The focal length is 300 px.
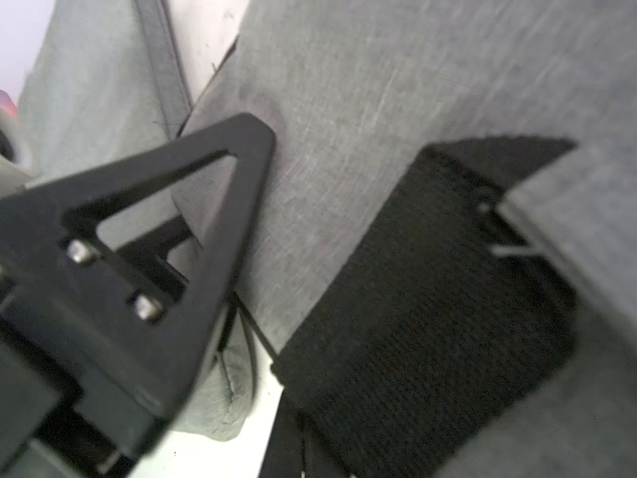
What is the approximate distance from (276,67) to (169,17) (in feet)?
0.643

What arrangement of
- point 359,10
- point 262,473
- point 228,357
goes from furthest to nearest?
1. point 228,357
2. point 359,10
3. point 262,473

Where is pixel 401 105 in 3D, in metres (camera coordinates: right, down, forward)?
(0.022, -0.033, 0.082)

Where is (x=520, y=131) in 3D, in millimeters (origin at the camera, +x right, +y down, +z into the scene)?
(42, -21, 65)

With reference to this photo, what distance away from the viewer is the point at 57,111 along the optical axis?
292 millimetres

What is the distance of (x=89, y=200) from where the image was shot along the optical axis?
0.291 feet

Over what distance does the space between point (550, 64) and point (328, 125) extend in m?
0.055

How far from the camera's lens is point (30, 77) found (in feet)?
1.147

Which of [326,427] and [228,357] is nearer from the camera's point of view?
[326,427]

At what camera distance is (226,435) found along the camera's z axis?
0.592 ft

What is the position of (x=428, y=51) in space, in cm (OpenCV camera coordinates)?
(2.8, -4.4, 7.8)

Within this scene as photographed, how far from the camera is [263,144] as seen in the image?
0.095 m

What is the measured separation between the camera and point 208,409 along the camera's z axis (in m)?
0.170

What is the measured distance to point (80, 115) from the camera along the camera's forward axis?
25.6 centimetres

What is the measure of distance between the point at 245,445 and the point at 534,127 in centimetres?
21.9

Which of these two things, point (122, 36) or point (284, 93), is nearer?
point (284, 93)

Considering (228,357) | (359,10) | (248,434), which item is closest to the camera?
(359,10)

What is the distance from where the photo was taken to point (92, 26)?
0.239 metres

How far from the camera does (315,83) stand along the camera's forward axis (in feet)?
0.320

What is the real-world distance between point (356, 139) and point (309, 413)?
7.2cm

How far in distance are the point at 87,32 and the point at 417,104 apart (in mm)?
309

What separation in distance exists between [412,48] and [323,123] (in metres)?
0.031

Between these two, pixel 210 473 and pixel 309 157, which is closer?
pixel 309 157
